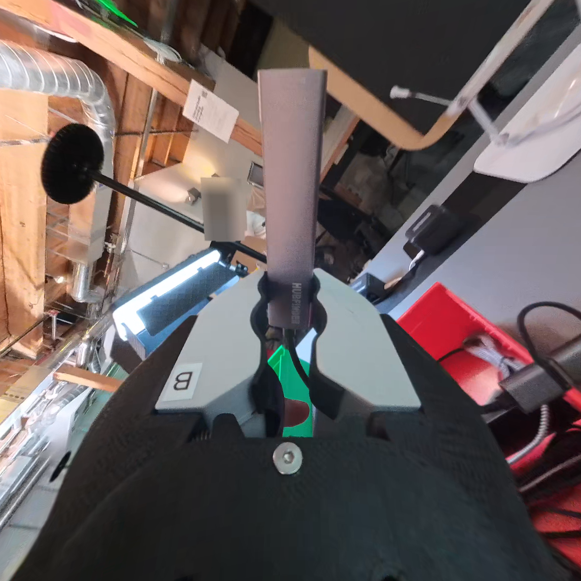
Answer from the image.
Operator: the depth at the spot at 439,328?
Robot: 13.2 in
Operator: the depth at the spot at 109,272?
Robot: 173.6 in
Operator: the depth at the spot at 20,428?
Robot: 173.7 in
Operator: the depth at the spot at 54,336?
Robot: 155.2 in
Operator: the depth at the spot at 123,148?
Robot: 158.1 in
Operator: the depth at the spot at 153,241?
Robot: 194.8 in
